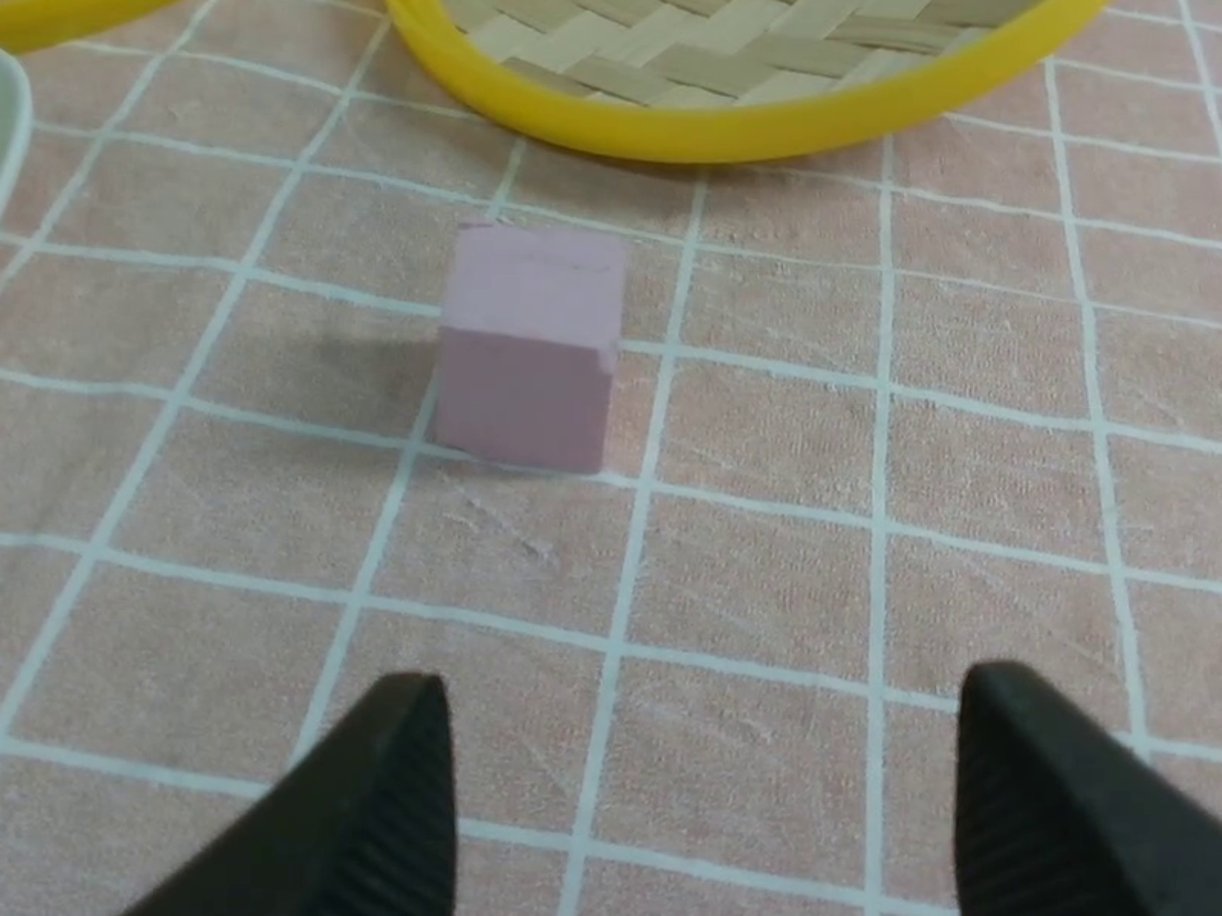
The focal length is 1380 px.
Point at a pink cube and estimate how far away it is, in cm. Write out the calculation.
Location: (533, 305)
Endpoints: (515, 465), (540, 230)
Span in the image = sqrt((540 - 515)^2 + (465 - 230)^2) = 236 px
Physical span: about 4.8 cm
Depth = focal length * physical span / span in the image = 1380 * 4.8 / 236 = 28.1 cm
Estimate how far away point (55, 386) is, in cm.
28.5
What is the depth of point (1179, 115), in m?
0.41
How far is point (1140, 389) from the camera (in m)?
0.32
